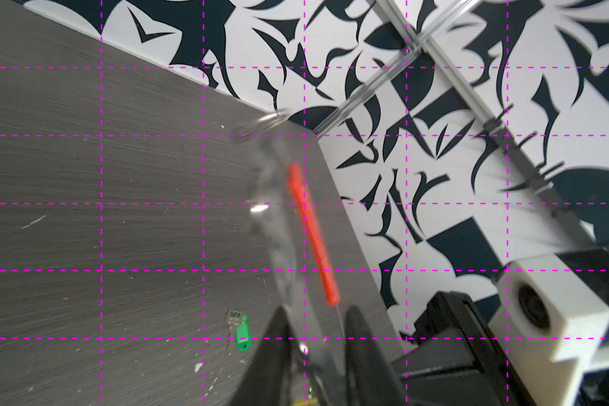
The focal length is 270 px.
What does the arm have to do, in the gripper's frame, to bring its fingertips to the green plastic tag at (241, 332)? Approximately 10.6 centimeters left, 29.3 centimeters down and 19.4 centimeters forward.
